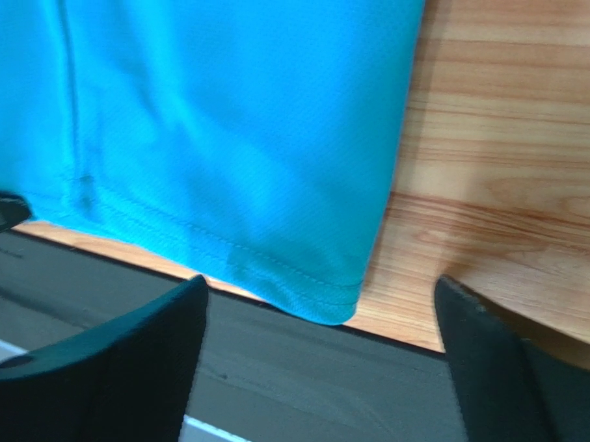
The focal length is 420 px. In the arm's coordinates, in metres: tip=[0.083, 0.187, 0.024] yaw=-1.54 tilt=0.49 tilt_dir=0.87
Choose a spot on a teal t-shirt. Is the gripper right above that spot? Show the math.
Teal t-shirt: at (185, 122)
Where the gripper would land: (330, 271)
Gap right in the image: about -0.058 m
Gap up in the image: about 0.049 m
Image right, in the arm's axes = (cos(yaw), sin(yaw)) = (cos(-1.54), sin(-1.54)) = (0.031, -1.000)
Image up, in the arm's axes = (-sin(yaw), cos(yaw)) = (1.000, 0.031)
Move = gap right * image right + gap up * image up = -0.058 * (0.031, -1.000) + 0.049 * (1.000, 0.031) = (0.047, 0.060) m
New position = tip + move = (0.083, 0.187) + (0.047, 0.060) = (0.130, 0.247) m
Distance to move = sqrt(0.047^2 + 0.060^2) = 0.076 m
Lined up (within 0.02 m)? 0.076 >= 0.02, so no
